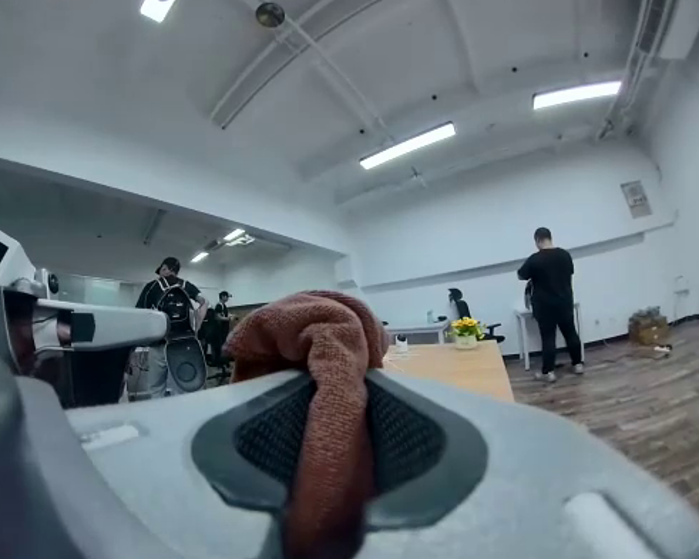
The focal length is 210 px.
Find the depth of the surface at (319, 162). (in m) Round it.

~3.07 meters

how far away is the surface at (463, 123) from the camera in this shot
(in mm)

~2220 millimeters

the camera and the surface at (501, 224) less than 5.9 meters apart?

yes

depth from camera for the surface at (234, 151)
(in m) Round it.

~2.26 meters

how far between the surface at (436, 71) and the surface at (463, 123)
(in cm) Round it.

~82 centimeters

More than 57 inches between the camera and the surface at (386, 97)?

yes

